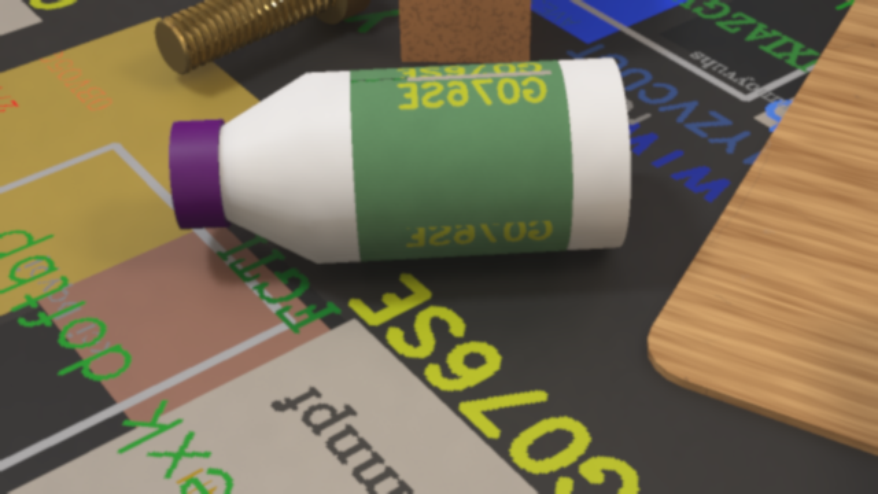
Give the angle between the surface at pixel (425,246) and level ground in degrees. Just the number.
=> 66
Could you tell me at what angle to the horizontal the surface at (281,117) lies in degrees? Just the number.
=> 33
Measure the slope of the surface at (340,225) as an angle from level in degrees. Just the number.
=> 90
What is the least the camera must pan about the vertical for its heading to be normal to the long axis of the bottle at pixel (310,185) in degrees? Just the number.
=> 3
